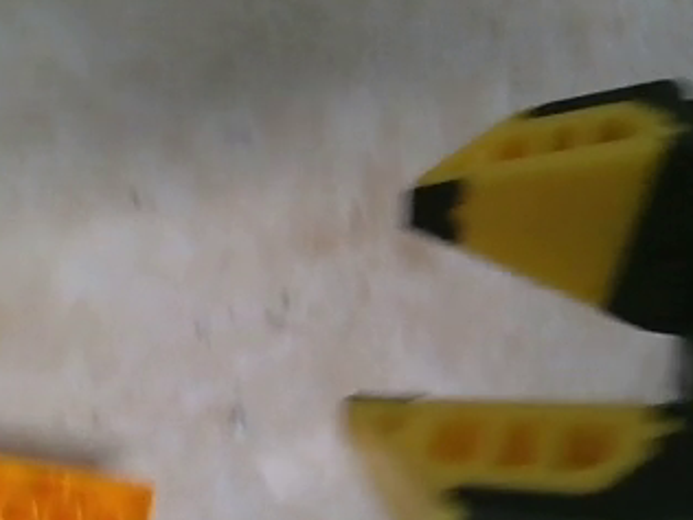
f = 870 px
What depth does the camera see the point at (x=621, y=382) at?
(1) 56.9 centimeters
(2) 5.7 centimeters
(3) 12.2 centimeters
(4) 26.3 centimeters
1
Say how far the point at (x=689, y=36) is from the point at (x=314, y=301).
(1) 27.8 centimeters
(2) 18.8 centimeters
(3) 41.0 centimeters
3
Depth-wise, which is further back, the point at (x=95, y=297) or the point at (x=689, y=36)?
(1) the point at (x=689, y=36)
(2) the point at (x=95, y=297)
1
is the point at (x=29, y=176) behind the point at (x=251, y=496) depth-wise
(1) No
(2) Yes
1
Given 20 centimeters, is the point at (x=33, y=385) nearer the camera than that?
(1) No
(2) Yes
1
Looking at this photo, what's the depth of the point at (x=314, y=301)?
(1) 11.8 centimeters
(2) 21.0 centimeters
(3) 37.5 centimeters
3
